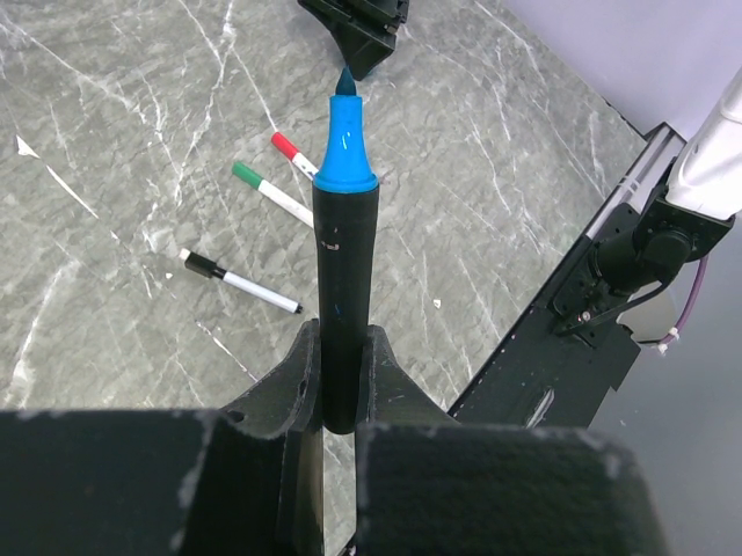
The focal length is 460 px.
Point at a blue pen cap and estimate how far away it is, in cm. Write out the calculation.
Position in the image: (346, 173)
Edge pixels: (346, 95), (346, 192)
Span in pixels = 192 - 95 = 97 px
Physical span ≈ 2.3 cm
Distance from the camera = focal length · physical span / span in pixels = 460 · 2.3 / 97 = 10.9 cm
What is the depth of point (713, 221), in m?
0.376
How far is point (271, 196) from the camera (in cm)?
42.2
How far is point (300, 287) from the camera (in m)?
0.408
